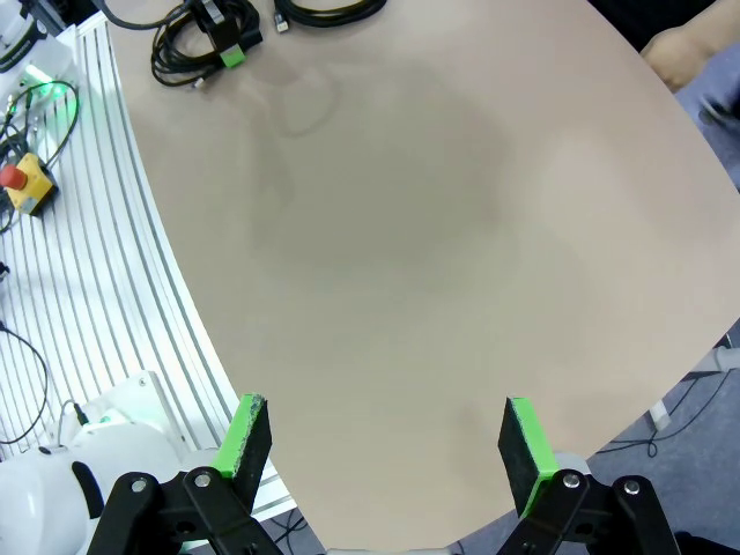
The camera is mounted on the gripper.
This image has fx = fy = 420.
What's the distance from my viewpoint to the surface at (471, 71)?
0.399 m.
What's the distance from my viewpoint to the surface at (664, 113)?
0.383 m.
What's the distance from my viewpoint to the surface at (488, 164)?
0.377 m.
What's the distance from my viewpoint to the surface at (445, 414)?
0.338 m.
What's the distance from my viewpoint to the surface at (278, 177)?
0.385 m.
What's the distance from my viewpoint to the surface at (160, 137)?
0.404 m.
